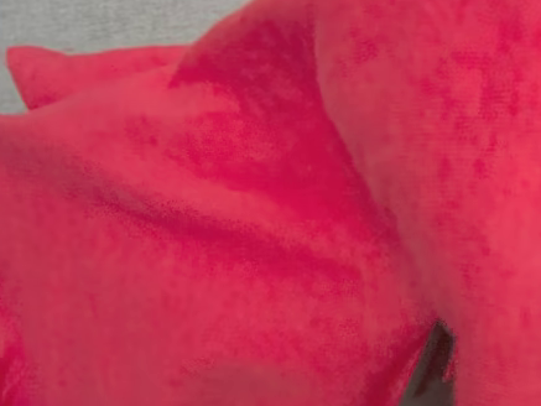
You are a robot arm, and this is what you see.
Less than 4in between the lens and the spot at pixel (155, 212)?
No.
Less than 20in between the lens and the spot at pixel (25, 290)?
Yes.
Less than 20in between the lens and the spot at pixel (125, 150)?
Yes.
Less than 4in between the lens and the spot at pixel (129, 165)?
No.
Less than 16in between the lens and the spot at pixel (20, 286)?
Yes.
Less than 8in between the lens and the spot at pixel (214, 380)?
Yes.
